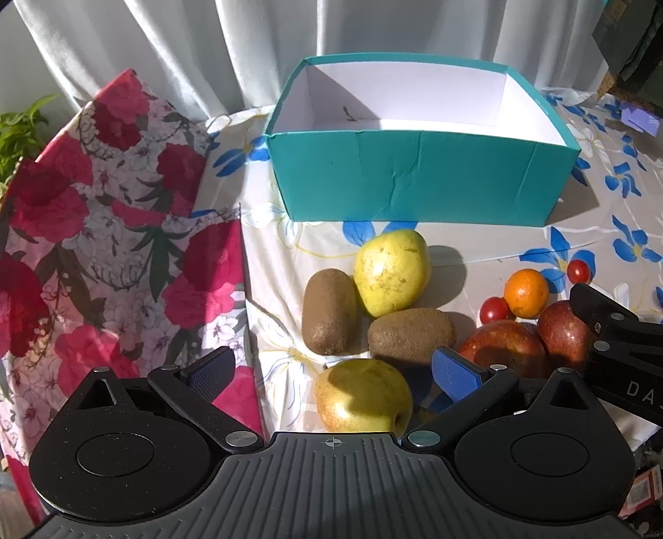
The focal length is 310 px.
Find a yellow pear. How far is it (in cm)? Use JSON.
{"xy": [392, 264], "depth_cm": 22.1}
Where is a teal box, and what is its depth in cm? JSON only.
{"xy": [371, 135], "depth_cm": 22.5}
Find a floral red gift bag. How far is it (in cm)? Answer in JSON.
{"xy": [111, 277], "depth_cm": 24.4}
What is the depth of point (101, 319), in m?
0.22
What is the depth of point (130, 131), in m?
0.29
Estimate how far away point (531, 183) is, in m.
0.24
